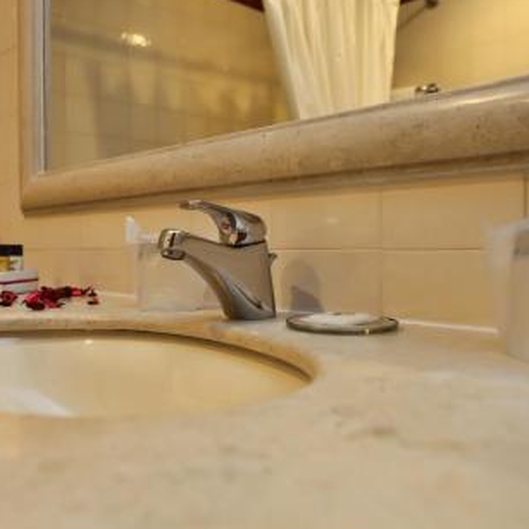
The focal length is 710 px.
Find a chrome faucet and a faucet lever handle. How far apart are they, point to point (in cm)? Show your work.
Chrome faucet: at (228, 261), depth ≈ 70.5 cm
Faucet lever handle: at (231, 223), depth ≈ 70.0 cm
Difference in the image plane ≈ 3.7 cm
Depth difference = 70.5 − 70.0 = 0.5 cm
Total distance = √(difference in the image plane² + depth difference²) = √(3.7² + 0.5²) = 3.7 cm
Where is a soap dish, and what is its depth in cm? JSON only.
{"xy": [342, 323], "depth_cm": 63.7}
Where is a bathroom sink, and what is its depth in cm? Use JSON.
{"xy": [74, 373], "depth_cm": 74.6}
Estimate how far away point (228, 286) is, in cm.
70.6
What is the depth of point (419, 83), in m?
0.730
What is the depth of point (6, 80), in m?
1.284
